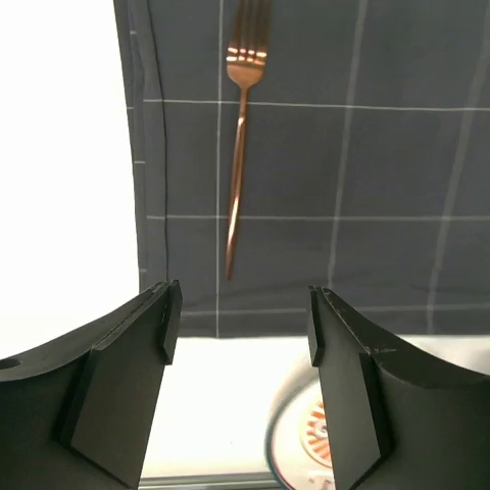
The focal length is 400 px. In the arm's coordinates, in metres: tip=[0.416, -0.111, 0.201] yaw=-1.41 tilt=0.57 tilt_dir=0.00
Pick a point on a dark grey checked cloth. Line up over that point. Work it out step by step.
Dark grey checked cloth: at (414, 176)
Going straight down, the gripper lands at: (228, 198)
Offset right in the image ~ 0.152 m
Offset up in the image ~ 0.017 m
Image right, in the arm's axes = (cos(yaw), sin(yaw)) = (cos(-1.41), sin(-1.41)) = (0.160, -0.987)
Image up, in the arm's axes = (-sin(yaw), cos(yaw)) = (0.987, 0.160)
Move = offset right * image right + offset up * image up = 0.152 * (0.160, -0.987) + 0.017 * (0.987, 0.160) = (0.041, -0.147) m
New position = tip + move = (0.416, -0.111) + (0.041, -0.147) = (0.457, -0.258) m
Length of the move = sqrt(0.041**2 + (-0.147)**2) = 0.153 m
Lined up before the move (within 0.02 m)? 0.153 >= 0.02, so no
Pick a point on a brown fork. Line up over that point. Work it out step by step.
Brown fork: at (247, 50)
Going straight down, the gripper lands at: (228, 198)
Offset right in the image ~ 0.015 m
Offset up in the image ~ 0.107 m
Image right, in the arm's axes = (cos(yaw), sin(yaw)) = (cos(-1.41), sin(-1.41)) = (0.160, -0.987)
Image up, in the arm's axes = (-sin(yaw), cos(yaw)) = (0.987, 0.160)
Move = offset right * image right + offset up * image up = 0.015 * (0.160, -0.987) + 0.107 * (0.987, 0.160) = (0.108, 0.002) m
New position = tip + move = (0.416, -0.111) + (0.108, 0.002) = (0.524, -0.109) m
Length of the move = sqrt(0.108**2 + 0.002**2) = 0.108 m
Lined up before the move (within 0.02 m)? 0.108 >= 0.02, so no
